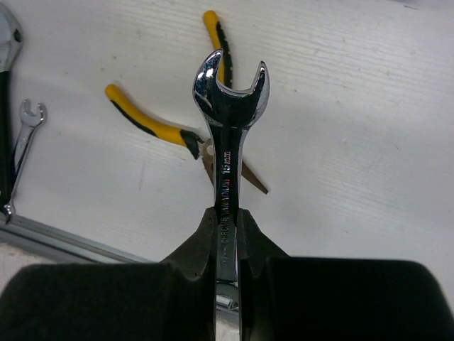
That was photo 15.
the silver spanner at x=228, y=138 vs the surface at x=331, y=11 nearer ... the silver spanner at x=228, y=138
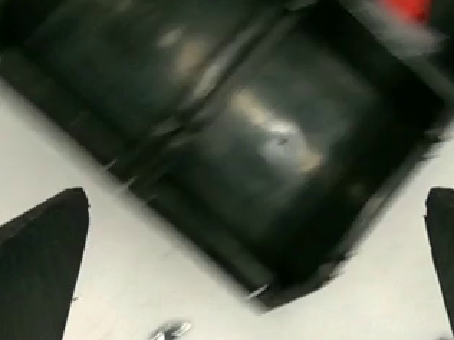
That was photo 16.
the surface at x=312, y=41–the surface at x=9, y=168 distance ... 0.21 metres
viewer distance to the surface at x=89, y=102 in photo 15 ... 0.25 metres
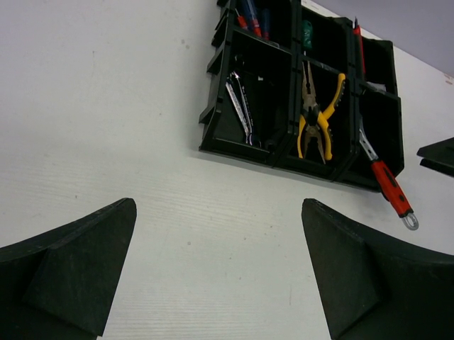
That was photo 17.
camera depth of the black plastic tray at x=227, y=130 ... 0.44 metres
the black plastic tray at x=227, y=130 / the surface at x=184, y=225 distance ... 0.16 metres
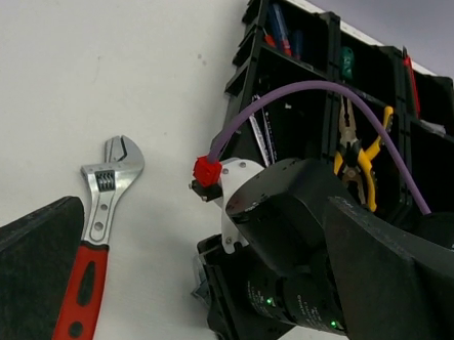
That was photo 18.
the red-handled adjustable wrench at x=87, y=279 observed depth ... 0.37 metres
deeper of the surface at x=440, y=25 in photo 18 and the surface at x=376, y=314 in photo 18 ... the surface at x=440, y=25 in photo 18
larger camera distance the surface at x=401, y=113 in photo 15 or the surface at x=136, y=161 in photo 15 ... the surface at x=136, y=161 in photo 15
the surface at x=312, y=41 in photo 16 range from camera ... 0.37 metres
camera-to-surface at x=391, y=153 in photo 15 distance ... 0.22 metres
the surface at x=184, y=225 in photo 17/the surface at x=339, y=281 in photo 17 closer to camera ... the surface at x=339, y=281 in photo 17
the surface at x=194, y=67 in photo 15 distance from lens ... 0.23 metres
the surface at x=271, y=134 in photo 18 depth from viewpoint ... 0.54 metres
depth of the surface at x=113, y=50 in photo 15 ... 0.23 metres
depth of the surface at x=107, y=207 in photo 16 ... 0.38 metres
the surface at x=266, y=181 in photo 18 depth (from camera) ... 0.24 metres
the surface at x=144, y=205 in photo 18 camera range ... 0.43 metres
